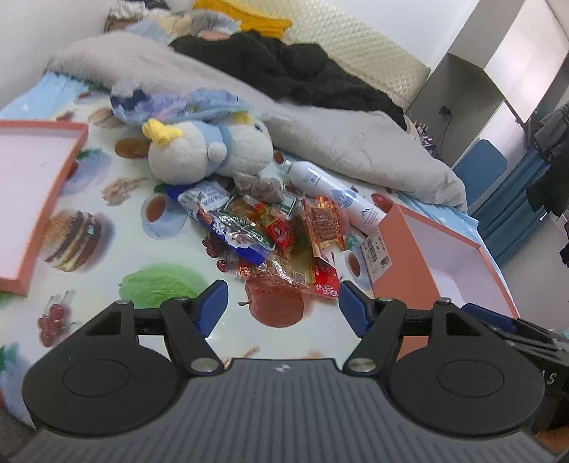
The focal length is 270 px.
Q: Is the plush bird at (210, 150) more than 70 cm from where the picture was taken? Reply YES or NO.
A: NO
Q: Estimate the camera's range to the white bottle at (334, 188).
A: ~51.1 cm
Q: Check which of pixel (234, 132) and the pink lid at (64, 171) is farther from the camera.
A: pixel (234, 132)
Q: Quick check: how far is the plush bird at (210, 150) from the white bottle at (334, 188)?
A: ~25.6 cm
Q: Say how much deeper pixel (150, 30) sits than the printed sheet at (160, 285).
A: ~54.1 cm
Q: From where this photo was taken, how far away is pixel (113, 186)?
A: ~33.8 cm
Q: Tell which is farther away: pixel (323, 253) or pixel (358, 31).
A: pixel (358, 31)
